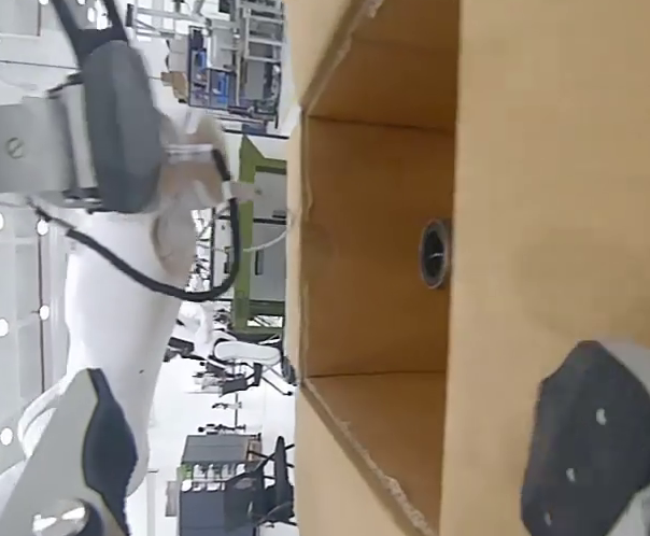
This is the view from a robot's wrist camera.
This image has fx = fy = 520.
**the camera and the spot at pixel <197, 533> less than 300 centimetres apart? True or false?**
false

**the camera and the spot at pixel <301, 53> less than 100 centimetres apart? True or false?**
true

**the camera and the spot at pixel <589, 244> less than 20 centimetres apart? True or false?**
true

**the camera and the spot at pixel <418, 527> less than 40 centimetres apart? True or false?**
true

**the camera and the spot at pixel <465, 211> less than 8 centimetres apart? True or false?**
false

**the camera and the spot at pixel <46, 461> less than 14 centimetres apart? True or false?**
true

